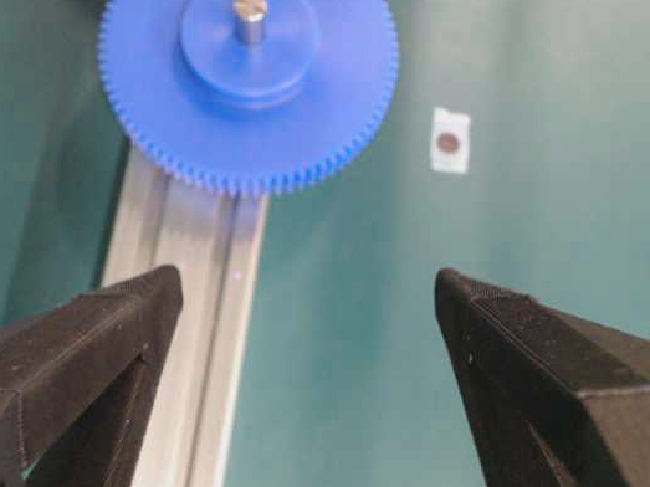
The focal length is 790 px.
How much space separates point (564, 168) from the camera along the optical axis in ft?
1.226

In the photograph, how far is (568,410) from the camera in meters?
0.103

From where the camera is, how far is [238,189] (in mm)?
318

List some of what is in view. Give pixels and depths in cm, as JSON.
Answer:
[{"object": "shaft", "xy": [249, 14], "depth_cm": 29.7}]

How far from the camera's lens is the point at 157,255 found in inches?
13.29

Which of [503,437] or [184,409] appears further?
[184,409]

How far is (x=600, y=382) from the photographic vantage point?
0.327 ft

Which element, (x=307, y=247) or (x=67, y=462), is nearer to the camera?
(x=67, y=462)

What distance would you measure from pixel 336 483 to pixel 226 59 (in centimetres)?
17.6

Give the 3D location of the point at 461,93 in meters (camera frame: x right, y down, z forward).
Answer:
(0.066, -0.072, 0.383)

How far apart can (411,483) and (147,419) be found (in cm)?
20.3

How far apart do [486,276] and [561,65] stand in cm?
12.0

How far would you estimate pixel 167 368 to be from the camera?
325mm

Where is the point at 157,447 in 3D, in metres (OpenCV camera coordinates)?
(-0.067, 0.082, 0.315)

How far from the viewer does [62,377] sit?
10.4cm

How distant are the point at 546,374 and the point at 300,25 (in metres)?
0.238

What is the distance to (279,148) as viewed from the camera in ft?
1.034

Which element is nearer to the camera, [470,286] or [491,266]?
[470,286]
